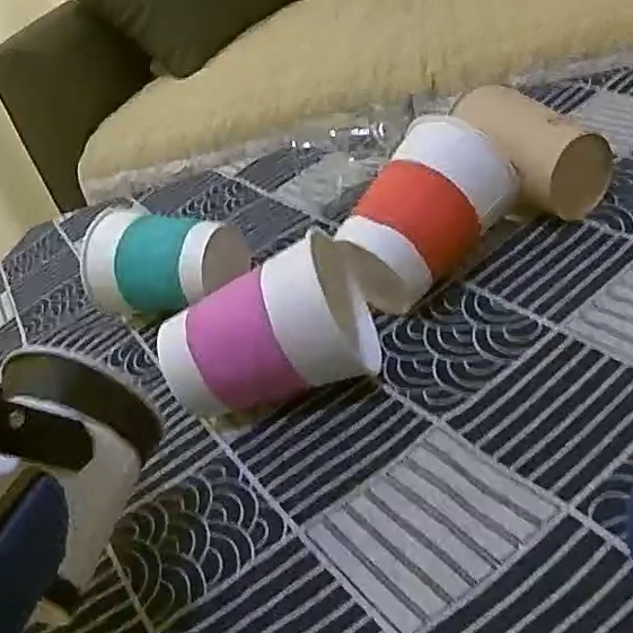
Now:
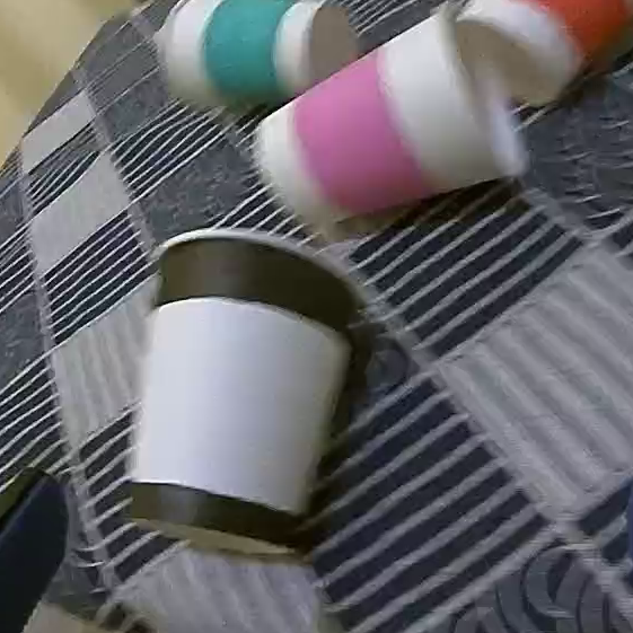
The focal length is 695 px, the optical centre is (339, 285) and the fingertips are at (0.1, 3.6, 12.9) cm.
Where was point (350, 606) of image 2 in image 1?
out of view
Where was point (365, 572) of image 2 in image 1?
out of view
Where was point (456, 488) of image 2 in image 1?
[317, 623]
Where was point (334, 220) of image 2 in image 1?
[218, 414]
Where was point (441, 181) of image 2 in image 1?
[311, 377]
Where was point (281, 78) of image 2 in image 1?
[185, 291]
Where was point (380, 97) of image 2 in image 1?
[261, 305]
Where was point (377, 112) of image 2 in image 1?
[257, 318]
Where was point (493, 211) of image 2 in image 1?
[356, 402]
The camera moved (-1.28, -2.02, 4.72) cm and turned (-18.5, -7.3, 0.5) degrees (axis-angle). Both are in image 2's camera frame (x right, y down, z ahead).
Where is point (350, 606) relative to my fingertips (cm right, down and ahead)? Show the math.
In image 1: out of view, so can't triangulate
Depth by eye ≈ 20.0 cm
Right of the camera ≈ 0.3 cm
Down from the camera ≈ 10.0 cm
From the fingertips = (right, down, depth) - fingertips = (0.3, 10.0, 20.0) - (0.1, 3.6, 12.9) = (0.2, 6.4, 7.1) cm
Between the fingers? no
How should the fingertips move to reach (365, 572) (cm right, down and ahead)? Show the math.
In image 1: out of view, so can't triangulate
Depth by eye ≈ 20.4 cm
Right of the camera ≈ 0.8 cm
Down from the camera ≈ 9.0 cm
From the fingertips = (right, down, depth) - fingertips = (0.8, 9.0, 20.4) - (0.1, 3.6, 12.9) = (0.7, 5.4, 7.5) cm
Between the fingers? no
